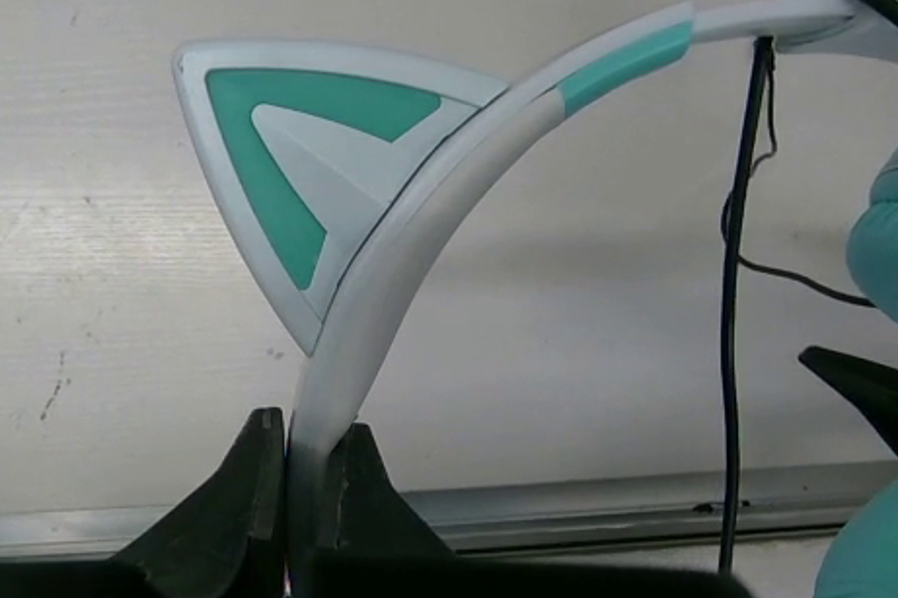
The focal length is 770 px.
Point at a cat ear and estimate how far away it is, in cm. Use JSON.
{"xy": [310, 133], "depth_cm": 12.1}
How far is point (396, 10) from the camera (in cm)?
42.2
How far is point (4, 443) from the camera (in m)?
0.427
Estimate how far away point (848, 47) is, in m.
0.130
